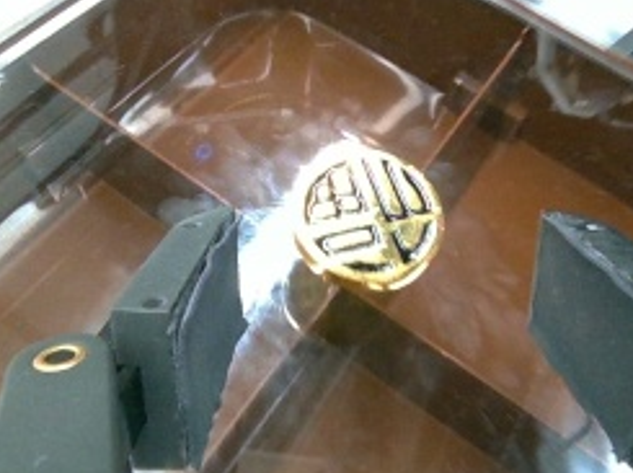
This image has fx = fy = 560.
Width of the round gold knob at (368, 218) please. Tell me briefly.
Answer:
That'd be about 33 millimetres.
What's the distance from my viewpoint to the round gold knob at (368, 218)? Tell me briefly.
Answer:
123 millimetres, roughly.
